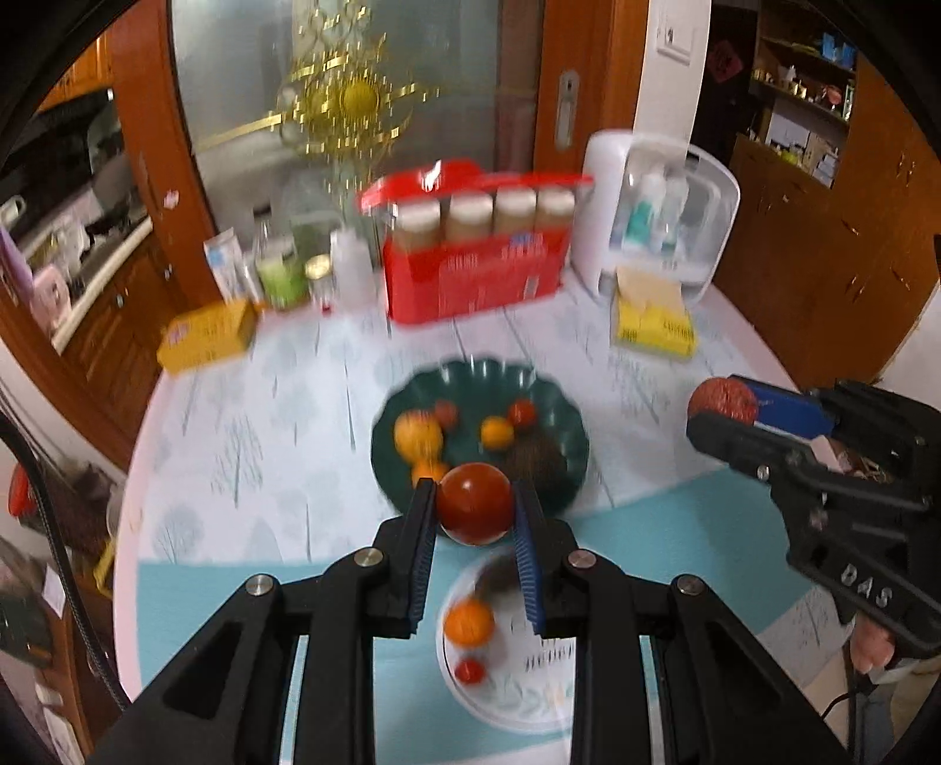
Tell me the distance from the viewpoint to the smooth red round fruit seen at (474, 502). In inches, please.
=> approximately 4.3 inches
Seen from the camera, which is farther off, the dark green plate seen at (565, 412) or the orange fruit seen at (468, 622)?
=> the dark green plate
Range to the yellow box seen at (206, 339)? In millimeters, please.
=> approximately 470 millimeters
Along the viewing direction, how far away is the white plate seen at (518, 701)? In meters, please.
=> approximately 0.248 meters
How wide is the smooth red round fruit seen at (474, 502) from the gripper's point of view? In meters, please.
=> approximately 0.025 meters
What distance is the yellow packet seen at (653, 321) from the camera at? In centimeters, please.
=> approximately 47.5 centimeters
